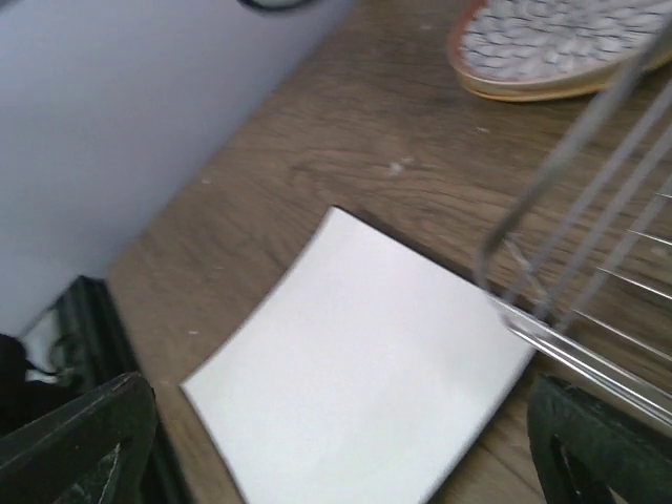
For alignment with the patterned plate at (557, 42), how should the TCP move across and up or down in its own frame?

right: 19.0 cm, up: 8.8 cm

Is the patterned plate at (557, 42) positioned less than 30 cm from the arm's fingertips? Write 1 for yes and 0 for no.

0

